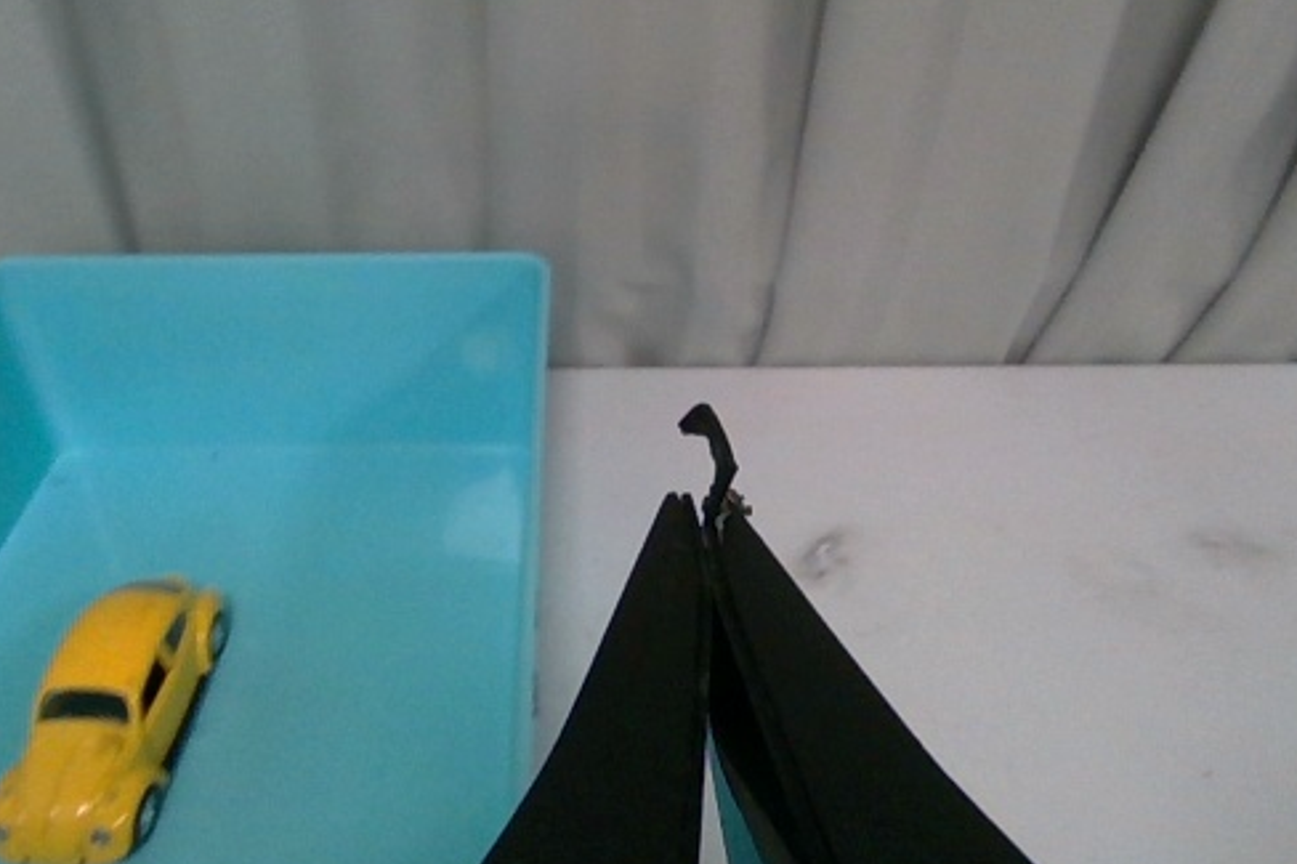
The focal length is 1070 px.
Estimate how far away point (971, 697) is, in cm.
39.8
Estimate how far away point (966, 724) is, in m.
0.389
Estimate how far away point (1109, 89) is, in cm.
45.7
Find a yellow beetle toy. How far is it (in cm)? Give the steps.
Position in the image: (107, 727)
Edges: (38, 695), (172, 754)
Apparent size = √((172 - 38)² + (754 - 695)²) = 146 px
Physical size ≈ 4.6 cm
Distance = focal length × physical size / apparent size = 1070 × 4.6 / 146 = 33.7 cm
